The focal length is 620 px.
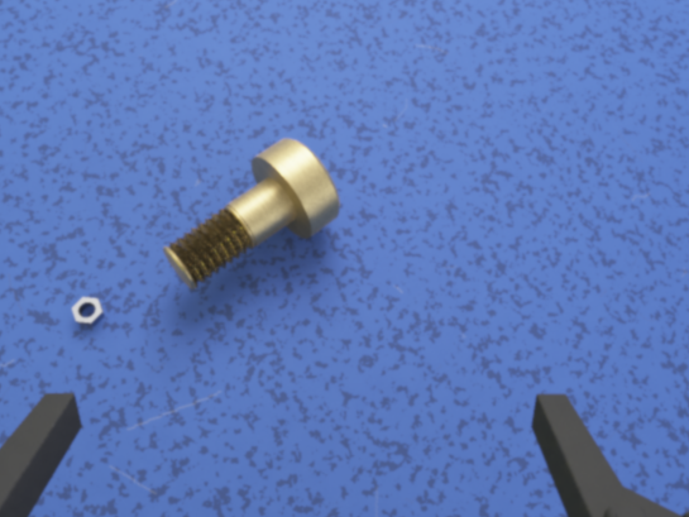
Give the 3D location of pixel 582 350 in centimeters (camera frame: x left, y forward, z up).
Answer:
(-9.7, 25.3, -3.8)

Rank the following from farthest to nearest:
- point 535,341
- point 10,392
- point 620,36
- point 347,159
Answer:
point 620,36 → point 347,159 → point 535,341 → point 10,392

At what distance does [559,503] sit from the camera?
227 millimetres

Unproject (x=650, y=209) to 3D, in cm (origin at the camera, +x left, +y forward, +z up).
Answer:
(-14.0, 28.4, 2.3)

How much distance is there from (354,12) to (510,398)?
203mm

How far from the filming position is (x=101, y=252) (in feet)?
0.82

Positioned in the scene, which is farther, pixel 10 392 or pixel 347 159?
pixel 347 159

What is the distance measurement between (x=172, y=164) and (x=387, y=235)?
0.10 m

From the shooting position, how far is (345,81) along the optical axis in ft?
0.98

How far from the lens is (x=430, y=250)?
0.27 metres

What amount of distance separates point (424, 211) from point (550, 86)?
3.92 inches

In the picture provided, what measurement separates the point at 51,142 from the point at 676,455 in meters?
0.28

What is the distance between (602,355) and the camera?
9.94 inches

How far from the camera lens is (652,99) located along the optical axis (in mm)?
311

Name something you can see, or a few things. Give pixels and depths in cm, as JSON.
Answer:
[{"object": "nut", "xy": [87, 304], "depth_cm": 23.9}, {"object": "bolt", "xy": [261, 211], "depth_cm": 23.4}]

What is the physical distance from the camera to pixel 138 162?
270 mm

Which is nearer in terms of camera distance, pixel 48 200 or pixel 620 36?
pixel 48 200

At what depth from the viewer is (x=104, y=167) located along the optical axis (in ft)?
0.88
